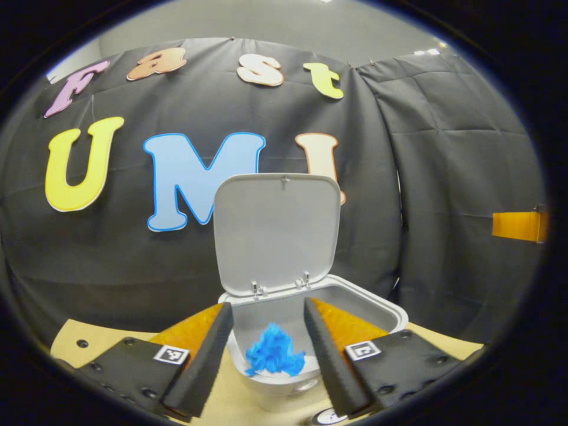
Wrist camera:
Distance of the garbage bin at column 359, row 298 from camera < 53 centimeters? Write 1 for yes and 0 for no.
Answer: 1
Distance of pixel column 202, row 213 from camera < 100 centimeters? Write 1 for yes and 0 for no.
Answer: 1
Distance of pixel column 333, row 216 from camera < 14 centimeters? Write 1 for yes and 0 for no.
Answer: 0
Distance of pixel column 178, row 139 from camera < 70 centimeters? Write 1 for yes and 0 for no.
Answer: 1
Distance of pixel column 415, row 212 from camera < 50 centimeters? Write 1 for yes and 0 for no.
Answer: 0
